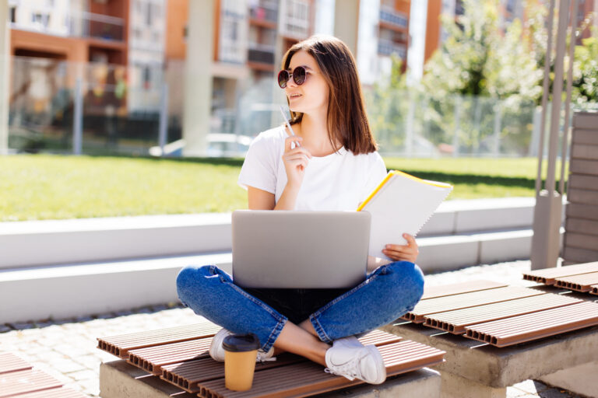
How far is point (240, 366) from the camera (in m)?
2.223
